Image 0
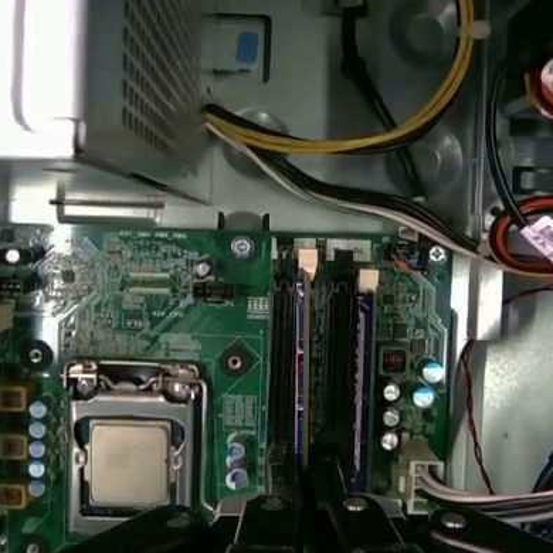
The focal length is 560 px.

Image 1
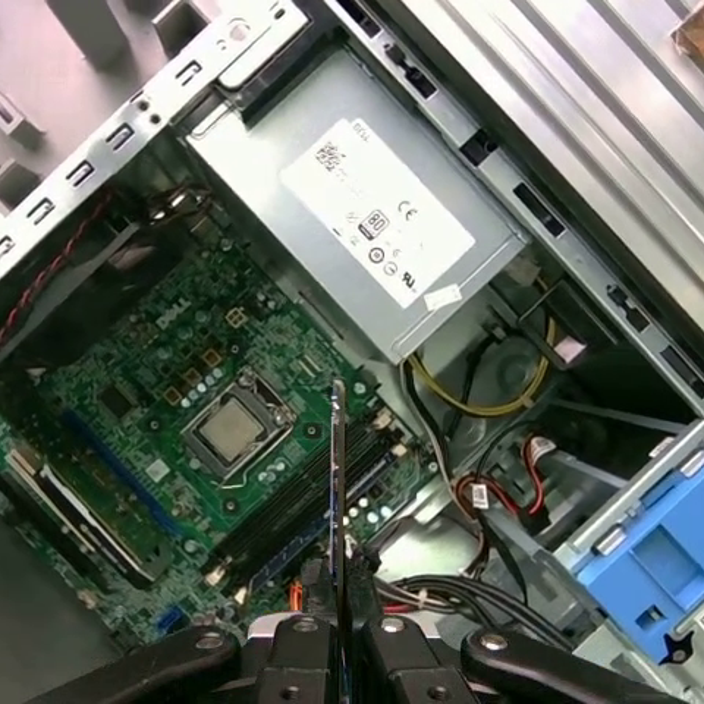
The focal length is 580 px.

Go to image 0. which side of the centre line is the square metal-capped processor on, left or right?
left
